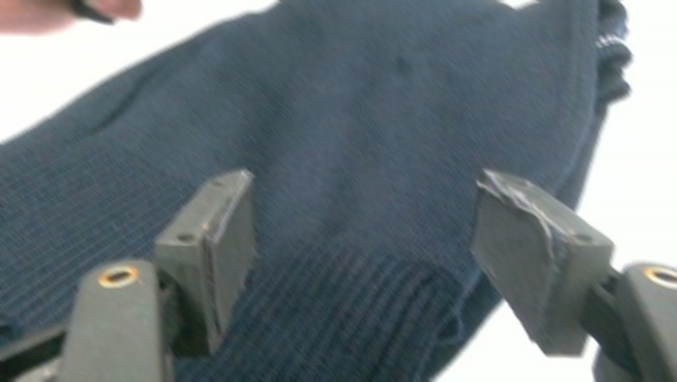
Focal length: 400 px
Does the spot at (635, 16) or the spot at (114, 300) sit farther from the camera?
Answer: the spot at (635, 16)
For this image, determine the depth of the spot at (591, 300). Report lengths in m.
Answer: 0.07 m
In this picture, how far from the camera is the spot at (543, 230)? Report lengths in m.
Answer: 0.08 m
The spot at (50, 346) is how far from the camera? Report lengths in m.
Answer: 0.06 m
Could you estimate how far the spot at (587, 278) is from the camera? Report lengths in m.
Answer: 0.07 m
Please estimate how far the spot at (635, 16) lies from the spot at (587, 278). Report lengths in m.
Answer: 0.34 m
